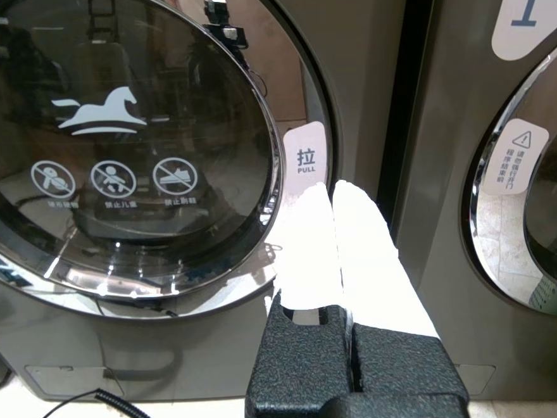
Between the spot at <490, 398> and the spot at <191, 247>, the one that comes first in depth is the spot at <191, 247>.
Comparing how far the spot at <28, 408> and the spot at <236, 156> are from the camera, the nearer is the spot at <236, 156>.
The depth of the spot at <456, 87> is 17.1 inches.
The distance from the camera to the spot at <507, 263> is 22.5 inches.
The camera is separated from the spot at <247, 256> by 23.5 inches.
